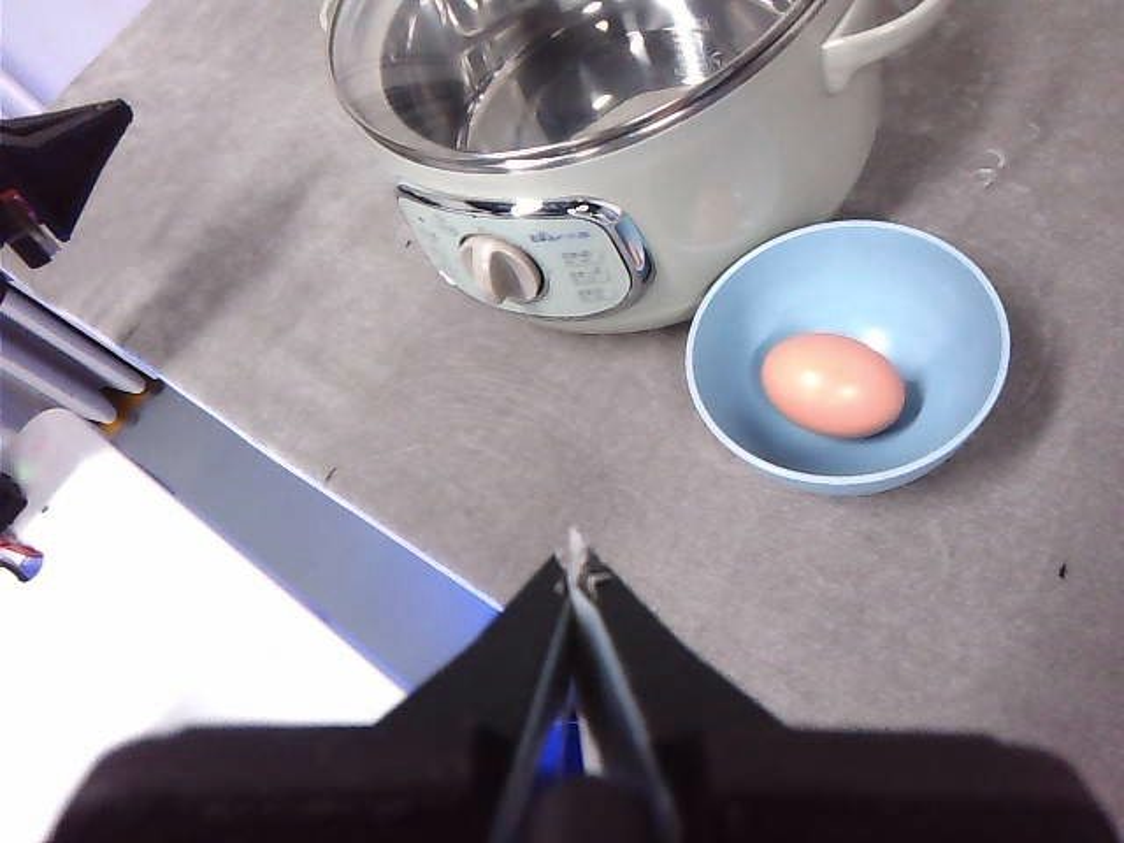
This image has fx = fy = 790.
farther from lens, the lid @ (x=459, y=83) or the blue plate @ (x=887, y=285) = the lid
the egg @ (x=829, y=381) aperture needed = 2.2 in
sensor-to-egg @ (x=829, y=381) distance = 12.9 in
